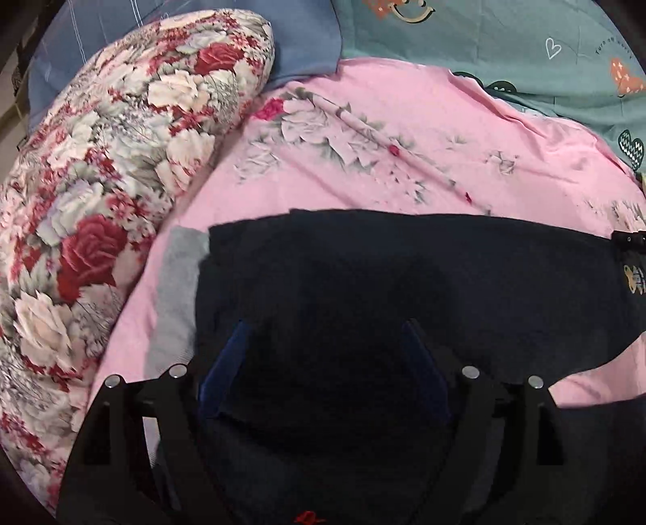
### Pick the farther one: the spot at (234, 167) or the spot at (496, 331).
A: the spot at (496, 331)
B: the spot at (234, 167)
B

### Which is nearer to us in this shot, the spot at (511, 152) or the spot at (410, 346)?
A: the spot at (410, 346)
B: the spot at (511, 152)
A

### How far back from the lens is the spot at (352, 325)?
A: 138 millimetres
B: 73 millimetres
A

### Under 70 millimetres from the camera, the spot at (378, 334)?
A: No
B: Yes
A

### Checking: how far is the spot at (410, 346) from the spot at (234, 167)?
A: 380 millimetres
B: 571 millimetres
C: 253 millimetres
C

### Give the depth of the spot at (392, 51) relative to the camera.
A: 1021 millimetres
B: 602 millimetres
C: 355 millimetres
C

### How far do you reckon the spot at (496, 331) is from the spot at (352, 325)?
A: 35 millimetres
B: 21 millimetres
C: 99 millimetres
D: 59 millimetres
C

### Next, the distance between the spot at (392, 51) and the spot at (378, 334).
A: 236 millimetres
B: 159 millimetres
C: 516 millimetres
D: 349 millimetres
C

